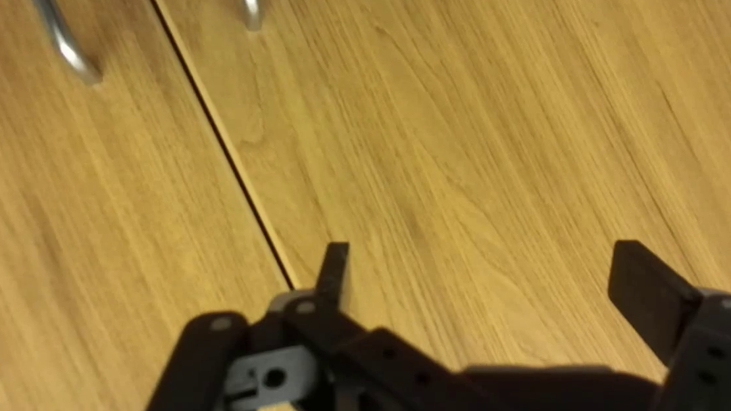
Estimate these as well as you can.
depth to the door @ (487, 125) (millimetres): 258
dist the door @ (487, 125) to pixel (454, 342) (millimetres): 115
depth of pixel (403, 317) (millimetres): 235
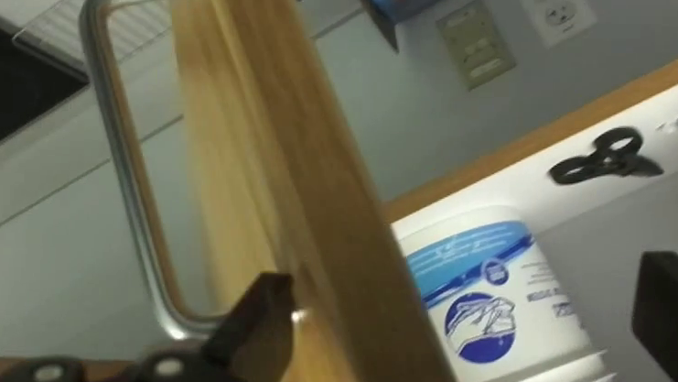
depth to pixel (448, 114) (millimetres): 915
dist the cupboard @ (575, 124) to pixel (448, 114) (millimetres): 422
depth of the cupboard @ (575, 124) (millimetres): 498
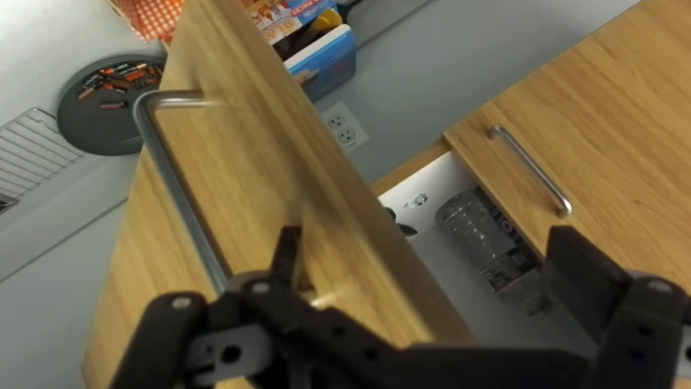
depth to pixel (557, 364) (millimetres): 93
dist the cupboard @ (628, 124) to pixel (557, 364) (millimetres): 432
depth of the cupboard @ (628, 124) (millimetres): 443
